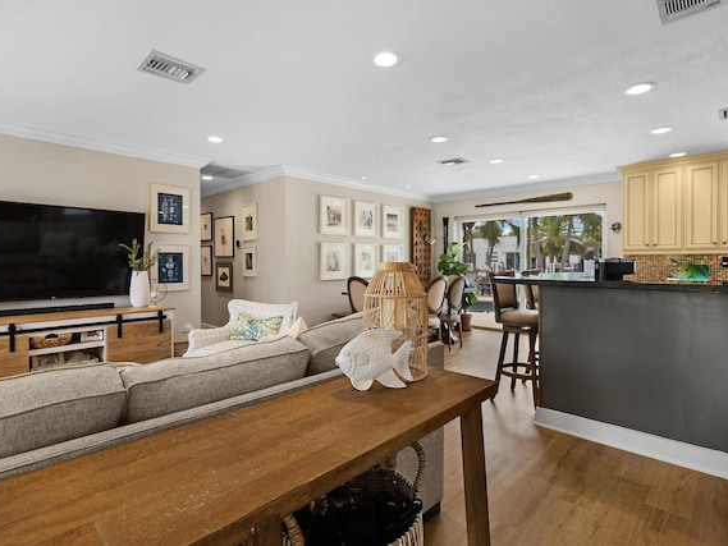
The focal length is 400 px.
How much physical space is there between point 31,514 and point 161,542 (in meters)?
0.26

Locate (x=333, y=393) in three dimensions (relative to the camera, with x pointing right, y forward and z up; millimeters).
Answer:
(-99, 1288, -385)

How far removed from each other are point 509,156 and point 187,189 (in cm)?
370

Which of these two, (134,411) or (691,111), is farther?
(691,111)

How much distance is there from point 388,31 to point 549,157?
132 inches

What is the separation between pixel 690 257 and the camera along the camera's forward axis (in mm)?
4871

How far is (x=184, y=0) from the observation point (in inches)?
71.8

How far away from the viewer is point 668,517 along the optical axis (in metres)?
1.93

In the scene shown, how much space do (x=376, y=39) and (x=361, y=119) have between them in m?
1.26

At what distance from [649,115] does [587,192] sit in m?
2.80

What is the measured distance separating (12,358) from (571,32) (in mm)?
4305

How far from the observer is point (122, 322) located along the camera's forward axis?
3.54 meters

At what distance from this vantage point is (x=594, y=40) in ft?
7.34

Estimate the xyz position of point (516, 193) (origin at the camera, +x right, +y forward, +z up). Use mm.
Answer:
(2502, 6733, 1306)

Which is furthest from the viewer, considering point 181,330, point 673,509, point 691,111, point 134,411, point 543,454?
point 181,330

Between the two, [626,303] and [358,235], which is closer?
[626,303]

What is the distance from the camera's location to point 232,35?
2.12m

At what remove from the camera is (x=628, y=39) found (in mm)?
2229

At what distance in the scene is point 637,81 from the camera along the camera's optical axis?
275 cm

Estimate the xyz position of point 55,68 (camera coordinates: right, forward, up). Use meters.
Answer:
(-1.91, 2.44, 1.27)

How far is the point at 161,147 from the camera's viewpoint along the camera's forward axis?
162 inches

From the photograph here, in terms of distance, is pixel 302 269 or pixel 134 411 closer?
pixel 134 411

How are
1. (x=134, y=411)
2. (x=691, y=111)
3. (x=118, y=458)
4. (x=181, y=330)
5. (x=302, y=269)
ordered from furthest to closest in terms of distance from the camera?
(x=302, y=269)
(x=181, y=330)
(x=691, y=111)
(x=134, y=411)
(x=118, y=458)
